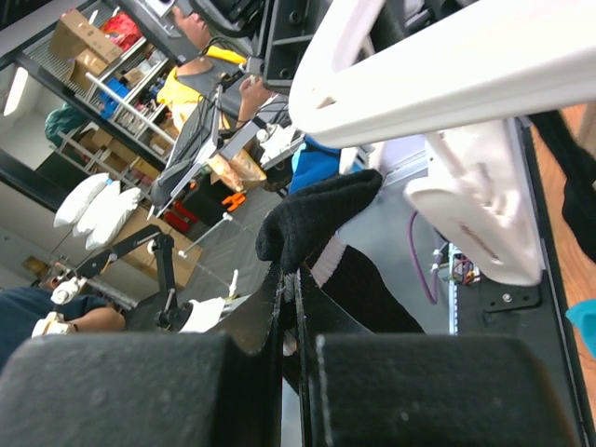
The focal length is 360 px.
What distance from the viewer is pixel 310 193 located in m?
0.14

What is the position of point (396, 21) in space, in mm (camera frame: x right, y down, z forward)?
(46, -90, 161)

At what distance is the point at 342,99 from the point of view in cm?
11.4

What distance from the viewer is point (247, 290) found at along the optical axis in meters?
2.92

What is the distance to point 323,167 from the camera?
89.7 cm

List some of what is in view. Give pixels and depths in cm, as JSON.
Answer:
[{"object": "black sock", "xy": [317, 214], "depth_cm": 13.2}]

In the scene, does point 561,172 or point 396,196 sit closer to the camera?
point 561,172

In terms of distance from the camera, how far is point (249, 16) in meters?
0.28

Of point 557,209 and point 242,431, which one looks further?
point 557,209

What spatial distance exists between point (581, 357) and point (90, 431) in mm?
491

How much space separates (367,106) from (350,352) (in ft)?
0.28

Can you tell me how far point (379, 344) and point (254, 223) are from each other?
3667 millimetres

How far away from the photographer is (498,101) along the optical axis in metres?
0.09

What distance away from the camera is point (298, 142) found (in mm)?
1416

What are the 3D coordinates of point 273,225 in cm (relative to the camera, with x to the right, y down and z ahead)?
(-0.8, 0.1, 13.3)

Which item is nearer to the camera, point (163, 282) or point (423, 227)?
point (423, 227)

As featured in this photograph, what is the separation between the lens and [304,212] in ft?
0.43

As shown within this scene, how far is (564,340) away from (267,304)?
1.463 ft
